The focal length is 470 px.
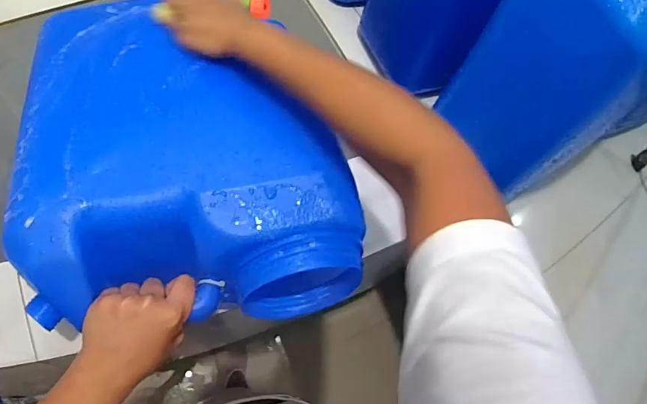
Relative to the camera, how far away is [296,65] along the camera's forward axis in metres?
0.368

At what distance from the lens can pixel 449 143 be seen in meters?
0.297

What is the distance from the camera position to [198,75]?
42.5 centimetres

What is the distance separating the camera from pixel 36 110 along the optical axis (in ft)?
1.290

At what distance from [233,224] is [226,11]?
0.696 feet

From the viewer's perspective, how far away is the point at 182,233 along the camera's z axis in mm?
374

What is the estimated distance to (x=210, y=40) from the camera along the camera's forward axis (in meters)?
0.414

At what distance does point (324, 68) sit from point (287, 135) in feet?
0.236

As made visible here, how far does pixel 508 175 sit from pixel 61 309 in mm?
512

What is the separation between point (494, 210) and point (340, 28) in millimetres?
536

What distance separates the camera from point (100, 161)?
1.194 ft

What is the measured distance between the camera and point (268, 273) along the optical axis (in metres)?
0.388

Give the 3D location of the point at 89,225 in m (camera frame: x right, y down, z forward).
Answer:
(-0.187, 0.023, 0.344)

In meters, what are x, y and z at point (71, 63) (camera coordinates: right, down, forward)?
(-0.267, -0.147, 0.428)

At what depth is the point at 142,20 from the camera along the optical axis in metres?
0.467

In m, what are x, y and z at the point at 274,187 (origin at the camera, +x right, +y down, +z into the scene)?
(-0.040, -0.012, 0.379)
